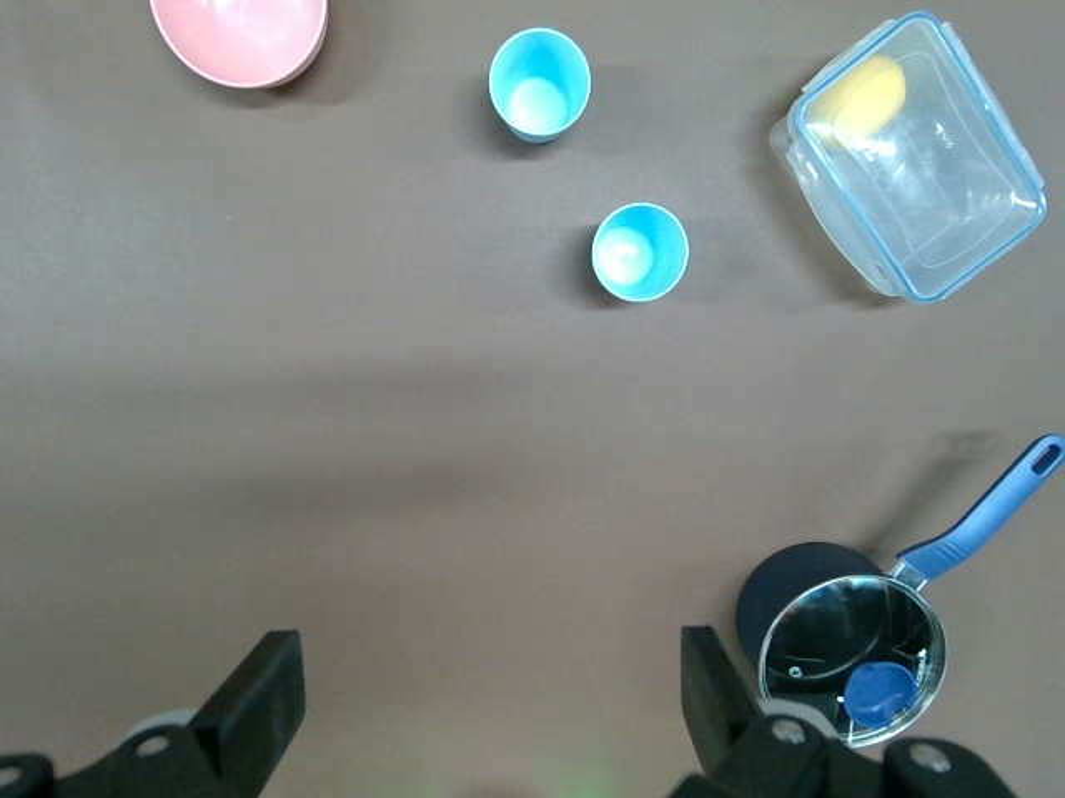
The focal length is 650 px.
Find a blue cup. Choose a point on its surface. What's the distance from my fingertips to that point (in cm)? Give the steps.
Where the fingertips would meet: at (494, 635), depth ≈ 16.4 cm
Blue cup: at (538, 75), depth ≈ 54.9 cm
Forward = object depth − fingertip depth = 54.9 − 16.4 = 38.5 cm
Right of the fingertips ≈ 1.2 cm
Down from the fingertips ≈ -34.0 cm
Distance = √(forward² + right² + down²) = √(38.5² + 1.2² + (-34.0)²) = 51.4 cm
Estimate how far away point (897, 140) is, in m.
0.52
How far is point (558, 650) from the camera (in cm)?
66.0
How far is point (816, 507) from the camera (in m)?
0.64
